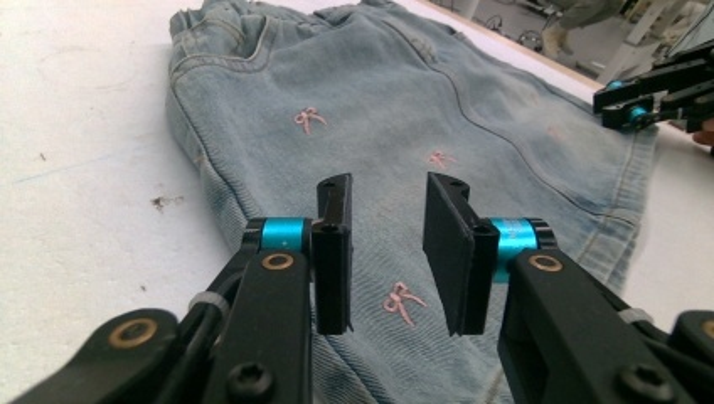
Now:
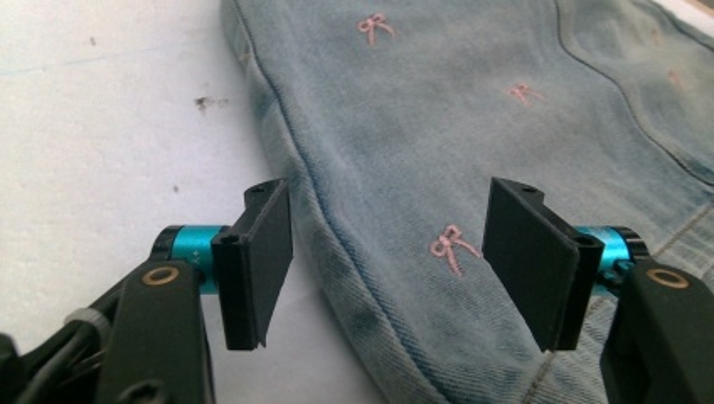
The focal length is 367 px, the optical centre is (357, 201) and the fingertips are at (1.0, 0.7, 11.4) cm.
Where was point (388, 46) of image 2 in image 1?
[322, 133]
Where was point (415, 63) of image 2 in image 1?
[347, 145]
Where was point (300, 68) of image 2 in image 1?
[249, 162]
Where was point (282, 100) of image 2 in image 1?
[237, 194]
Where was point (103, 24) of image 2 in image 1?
[51, 139]
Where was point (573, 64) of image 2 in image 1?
[475, 130]
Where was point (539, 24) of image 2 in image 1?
[443, 101]
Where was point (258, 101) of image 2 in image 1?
[215, 197]
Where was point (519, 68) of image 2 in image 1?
[433, 138]
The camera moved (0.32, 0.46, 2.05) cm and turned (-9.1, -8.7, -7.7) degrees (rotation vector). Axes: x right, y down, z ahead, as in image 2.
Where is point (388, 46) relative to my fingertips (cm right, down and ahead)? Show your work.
Match in image 1: (322, 133)
Lens distortion: small
With the camera's turn undone = (322, 133) rotated by (9.1, 8.7, 7.7) degrees = (391, 70)
Parallax in y = 70 − 46 = 24 px
Pixels from centre = 70 − 201 = -131 px
Depth = (focal length × move down − pixels from centre × move ahead) / parallax = (367 × 0.46 − (-131) × 2.05) / 24 = (168.82 − (-268.55)) / 24 = 437.37 / 24 = 18.2 cm
Right of the camera = (x − centre x) × depth / focal length = (388 − 357) × 18.2 / 367 = 1.5 cm
Down from the camera = (y − centre y) × depth / focal length = (46 − 201) × 18.2 / 367 = -7.7 cm
Offset = (right, down, depth) − fingertips = (1.5, -7.7, 18.2) − (1.0, 0.7, 11.4) = (0.5, -8.4, 6.8) cm
Between the fingers? no
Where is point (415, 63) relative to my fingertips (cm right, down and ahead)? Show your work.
Match in image 1: (347, 145)
Lens distortion: small
With the camera's turn undone = (347, 145) rotated by (9.1, 8.7, 7.7) degrees = (416, 86)
Parallax in y = 86 − 63 = 23 px
Pixels from centre = 86 − 201 = -115 px
Depth = (focal length × move down − pixels from centre × move ahead) / parallax = (367 × 0.46 − (-115) × 2.05) / 23 = (168.82 − (-235.75)) / 23 = 404.57 / 23 = 17.6 cm
Right of the camera = (x − centre x) × depth / focal length = (415 − 357) × 17.6 / 367 = 2.8 cm
Down from the camera = (y − centre y) × depth / focal length = (63 − 201) × 17.6 / 367 = -6.6 cm
Offset = (right, down, depth) − fingertips = (2.8, -6.6, 17.6) − (1.0, 0.7, 11.4) = (1.8, -7.3, 6.2) cm
Between the fingers? no
